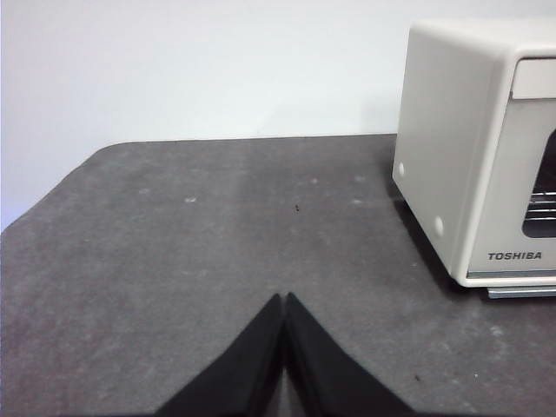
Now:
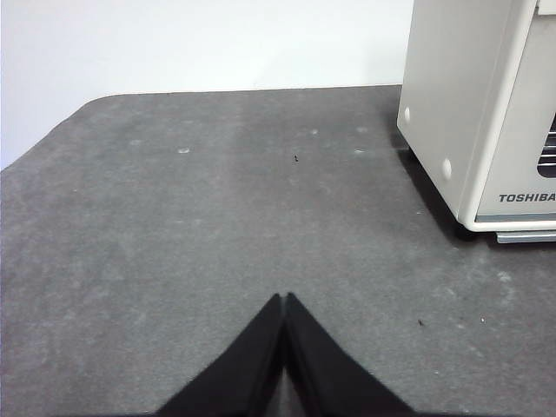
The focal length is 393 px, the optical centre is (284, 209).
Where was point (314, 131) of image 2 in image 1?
[315, 180]
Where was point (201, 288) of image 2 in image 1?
[207, 341]
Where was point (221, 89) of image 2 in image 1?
[226, 137]
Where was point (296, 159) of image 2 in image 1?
[297, 208]
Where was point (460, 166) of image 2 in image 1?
[450, 224]
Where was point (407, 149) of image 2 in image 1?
[403, 201]
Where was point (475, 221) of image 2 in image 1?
[467, 277]
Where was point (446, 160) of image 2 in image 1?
[438, 217]
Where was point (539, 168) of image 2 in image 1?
[524, 229]
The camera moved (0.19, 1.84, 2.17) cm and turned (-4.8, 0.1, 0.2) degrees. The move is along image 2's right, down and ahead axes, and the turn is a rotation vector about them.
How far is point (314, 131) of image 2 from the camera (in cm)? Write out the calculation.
In image 1: (315, 180)
Lens distortion: small
Without the rotation = (315, 180) rotated by (4.8, -0.1, -0.2) degrees = (314, 147)
Parallax in y = 147 - 131 = 16 px
Pixels from centre = 147 - 209 = -62 px
Depth = (focal length * move down - pixels from centre * move ahead) / parallax = (393 * 1.84 - (-62) * 2.17) / 16 = (723.12 - (-134.54)) / 16 = 857.66 / 16 = 53.6 cm
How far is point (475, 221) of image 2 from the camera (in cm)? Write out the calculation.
In image 1: (467, 277)
Lens distortion: small
Without the rotation = (467, 277) rotated by (4.8, -0.1, -0.2) degrees = (464, 243)
Parallax in y = 243 - 221 = 22 px
Pixels from centre = 243 - 209 = 34 px
Depth = (focal length * move down - pixels from centre * move ahead) / parallax = (393 * 1.84 - 34 * 2.17) / 22 = (723.12 - 73.78) / 22 = 649.34 / 22 = 29.5 cm
